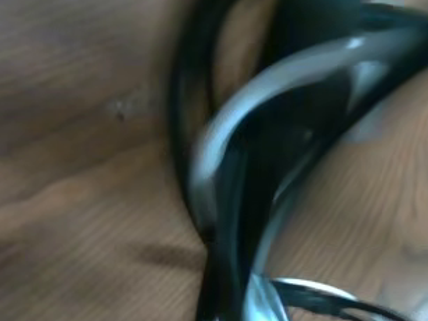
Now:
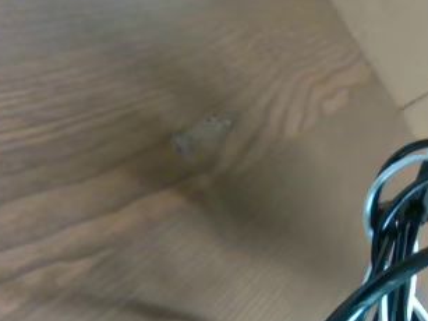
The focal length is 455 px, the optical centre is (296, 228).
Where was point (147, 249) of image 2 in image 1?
[71, 240]
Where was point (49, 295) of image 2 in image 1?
out of view
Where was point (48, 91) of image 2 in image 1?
out of view
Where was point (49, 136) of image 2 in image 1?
out of view
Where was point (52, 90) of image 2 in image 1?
out of view
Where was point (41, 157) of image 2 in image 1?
out of view
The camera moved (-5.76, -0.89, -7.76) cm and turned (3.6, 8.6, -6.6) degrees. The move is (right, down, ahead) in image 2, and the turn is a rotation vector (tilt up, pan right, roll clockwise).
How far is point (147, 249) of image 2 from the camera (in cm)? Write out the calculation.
Same point in image 1: (71, 240)
Lens distortion: small
Corrected for the turn = (71, 240) rotated by (-3.6, -8.6, 6.6) degrees = (-24, 238)
Shift in x = -24 - 147 = -171 px
Pixels from centre = -24 - 296 = -320 px
Depth = (focal length * move right - pixels from centre * move ahead) / shift = (455 * (-5.76) - (-320) * (-7.76)) / (-171) = (-2620.8 - 2483.2) / (-171) = -5104 / (-171) = 29.8 cm
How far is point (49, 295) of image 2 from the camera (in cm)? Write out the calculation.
Same point in image 1: out of view, so can't triangulate
Estimated depth ~ 24.0 cm
